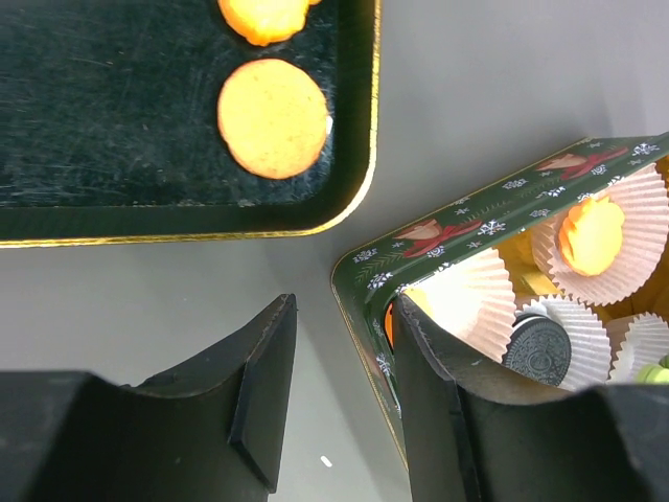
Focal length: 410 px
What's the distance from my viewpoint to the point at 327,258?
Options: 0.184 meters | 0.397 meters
0.184 meters
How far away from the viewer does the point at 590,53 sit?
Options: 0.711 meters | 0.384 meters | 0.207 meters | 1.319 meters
0.207 meters
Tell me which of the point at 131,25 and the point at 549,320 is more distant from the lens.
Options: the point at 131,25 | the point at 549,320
the point at 549,320
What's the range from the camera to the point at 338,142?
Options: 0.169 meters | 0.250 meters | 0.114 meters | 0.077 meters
0.169 meters
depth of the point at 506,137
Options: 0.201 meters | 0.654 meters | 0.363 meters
0.201 meters
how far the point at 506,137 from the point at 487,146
0.012 meters
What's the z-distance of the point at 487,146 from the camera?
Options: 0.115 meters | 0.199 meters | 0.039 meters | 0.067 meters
0.199 meters
